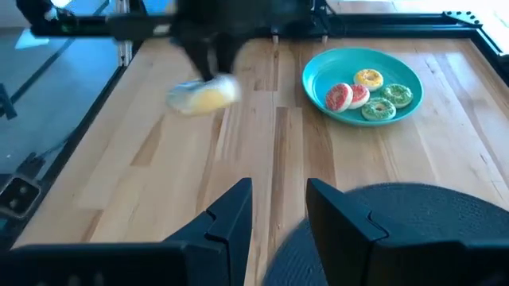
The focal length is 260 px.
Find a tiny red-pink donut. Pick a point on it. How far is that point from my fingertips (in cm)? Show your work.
Where the fingertips would meet: pixel (284, 188), depth ≈ 10.9 cm
Tiny red-pink donut: pixel (339, 94), depth ≈ 41.1 cm
Ahead = object depth - fingertip depth = 41.1 - 10.9 = 30.2 cm
Right of the fingertips ≈ 11.7 cm
Down from the fingertips ≈ -9.6 cm
Distance = √(ahead² + right² + down²) = √(30.2² + 11.7² + (-9.6)²) = 33.8 cm
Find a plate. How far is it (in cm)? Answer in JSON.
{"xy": [331, 68], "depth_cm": 49.3}
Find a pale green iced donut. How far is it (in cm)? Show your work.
Position in the image: (378, 110)
Opposite edges: (362, 109), (395, 109)
Size in the image = 395 - 362 = 33 px
Actual size ≈ 4.9 cm
Depth = focal length · actual size / size in the image = 260 · 4.9 / 33 = 38.6 cm
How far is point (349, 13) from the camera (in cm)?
60.6
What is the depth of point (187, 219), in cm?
33.3
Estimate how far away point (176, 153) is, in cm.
39.9
